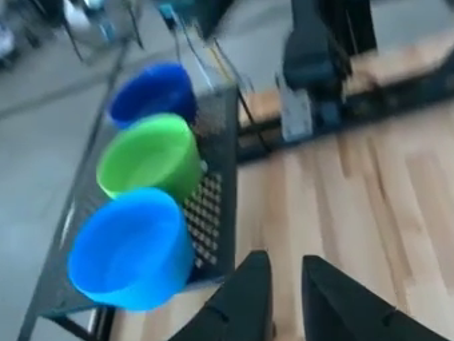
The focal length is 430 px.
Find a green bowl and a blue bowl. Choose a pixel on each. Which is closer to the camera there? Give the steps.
Green bowl: pixel (148, 159), depth ≈ 55.7 cm
Blue bowl: pixel (131, 258), depth ≈ 46.3 cm
Compare the depths: 46.3 < 55.7
Closer: blue bowl
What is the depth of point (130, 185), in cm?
54.7
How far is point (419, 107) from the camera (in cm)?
66.2
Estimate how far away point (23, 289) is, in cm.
207.6
